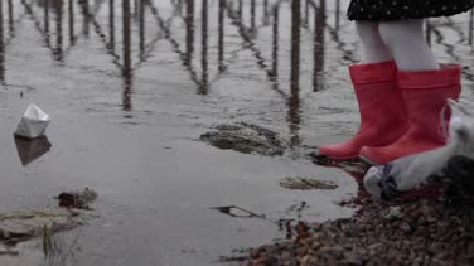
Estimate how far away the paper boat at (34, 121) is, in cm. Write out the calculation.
Endpoints: (36, 105), (21, 137)
Physical span ≈ 17.3 cm
Apparent span = √((36 - 21)² + (137 - 105)²) = 35 px
Focal length ≈ 920 px
Depth = focal length × physical span / apparent span = 920 × 17.3 / 35 = 454.7 cm
